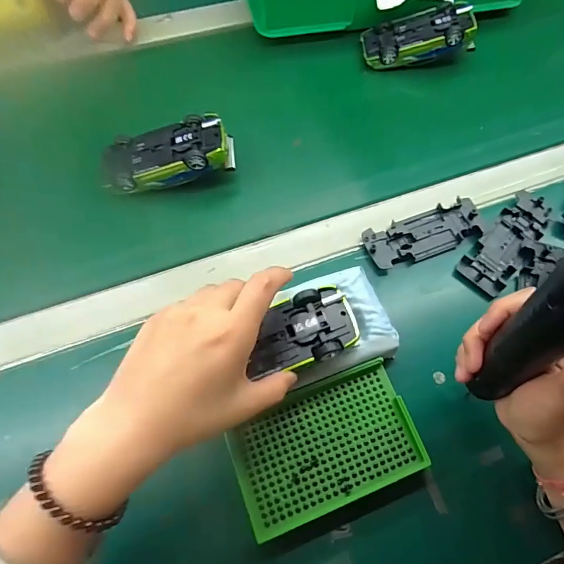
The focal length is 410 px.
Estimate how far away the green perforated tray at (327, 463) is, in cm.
32.1
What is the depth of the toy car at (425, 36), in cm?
50.3
